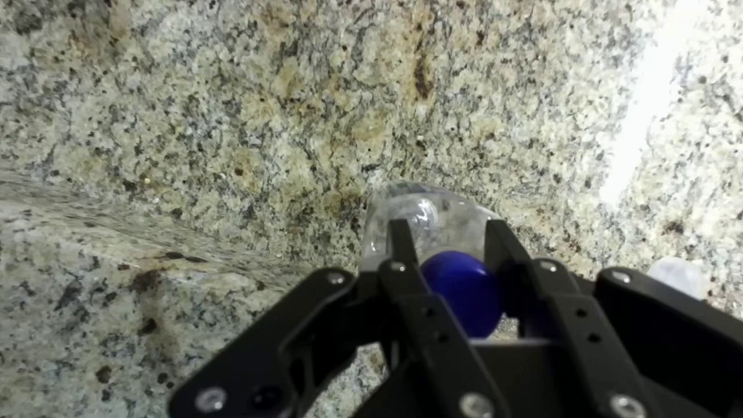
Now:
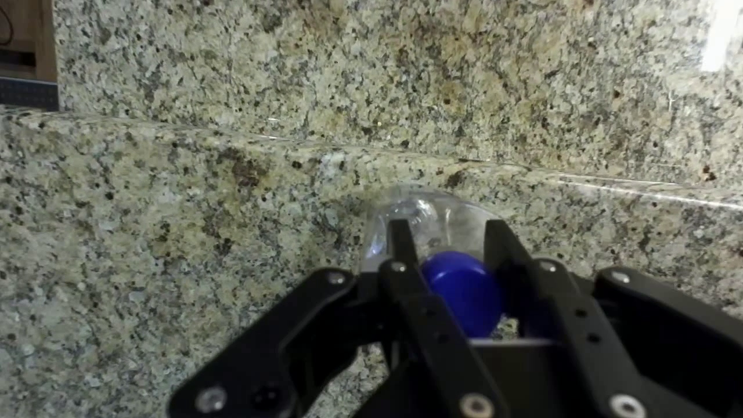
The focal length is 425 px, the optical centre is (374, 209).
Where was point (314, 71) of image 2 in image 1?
[74, 96]
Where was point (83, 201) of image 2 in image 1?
out of view
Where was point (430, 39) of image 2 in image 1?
[229, 93]
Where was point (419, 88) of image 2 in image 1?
[207, 148]
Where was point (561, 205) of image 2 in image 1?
hidden
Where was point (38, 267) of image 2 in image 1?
out of view
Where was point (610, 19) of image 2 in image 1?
[445, 122]
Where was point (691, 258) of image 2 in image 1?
out of view
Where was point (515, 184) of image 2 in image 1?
[230, 305]
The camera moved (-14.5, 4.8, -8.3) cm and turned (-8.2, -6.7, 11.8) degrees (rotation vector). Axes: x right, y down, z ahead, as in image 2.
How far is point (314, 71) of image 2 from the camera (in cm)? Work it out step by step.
Match in image 1: (74, 96)
Lens distortion: small
Corrected for the turn = (74, 96) rotated by (8.2, 6.7, -11.8) degrees = (112, 97)
Parallax in x = 112 - 314 = -202 px
Pixels from centre = 112 - 374 = -262 px
Depth = (focal length * move right - pixels from centre * move ahead) / parallax = (425 * (-14.5) - (-262) * (-8.3)) / (-202) = (-6162.5 - 2174.6) / (-202) = -8337.1 / (-202) = 41.3 cm
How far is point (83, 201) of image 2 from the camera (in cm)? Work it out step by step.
Match in image 1: out of view, so can't triangulate
Estimated depth ≈ 33.7 cm
